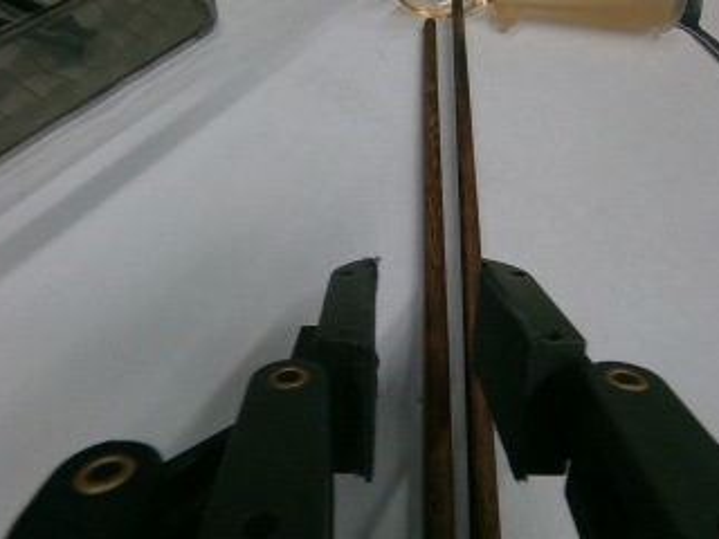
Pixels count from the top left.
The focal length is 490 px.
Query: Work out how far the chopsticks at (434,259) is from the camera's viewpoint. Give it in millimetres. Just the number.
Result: 143
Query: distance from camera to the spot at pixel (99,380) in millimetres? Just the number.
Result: 121
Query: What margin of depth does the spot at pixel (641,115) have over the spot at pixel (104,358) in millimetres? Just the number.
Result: 60
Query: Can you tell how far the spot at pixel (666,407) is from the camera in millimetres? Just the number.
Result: 60
